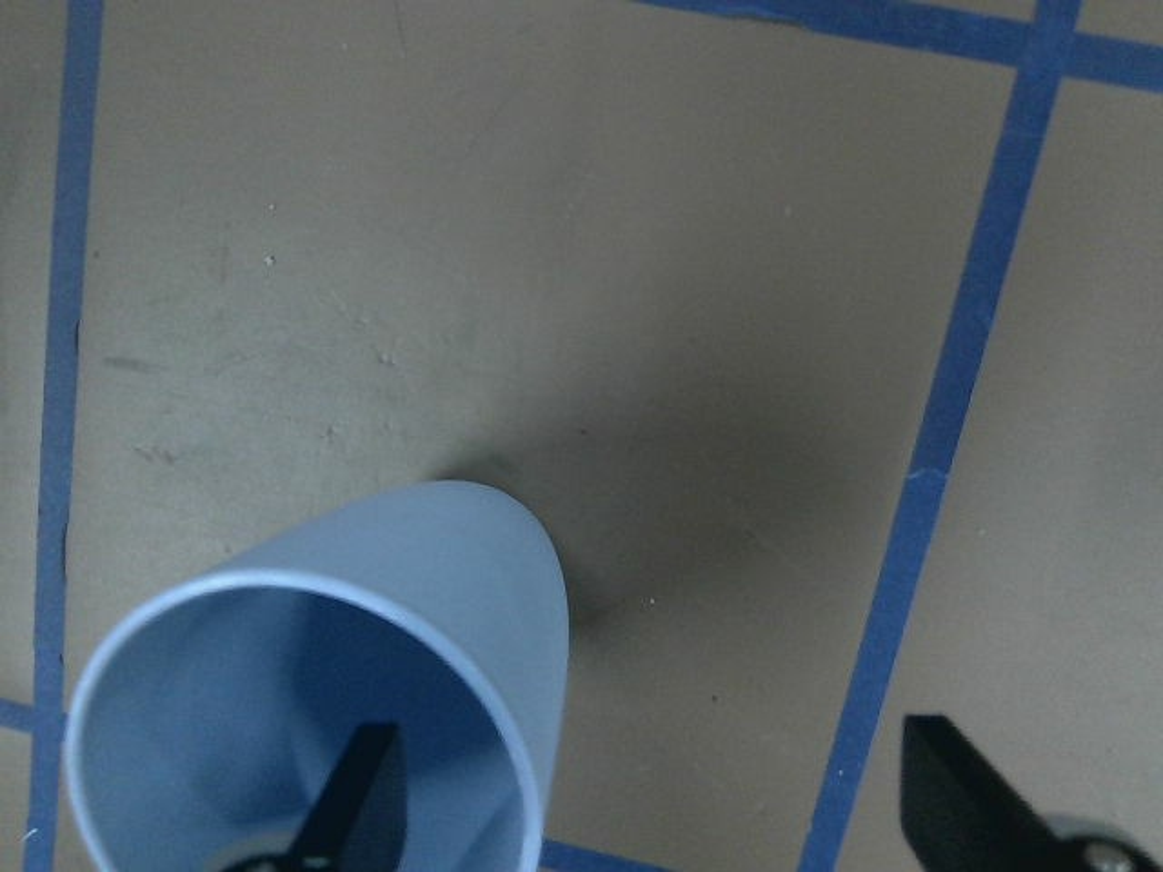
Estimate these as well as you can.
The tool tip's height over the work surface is 2.7 inches.
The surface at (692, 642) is 0.0 inches above the work surface.
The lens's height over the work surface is 8.5 inches.
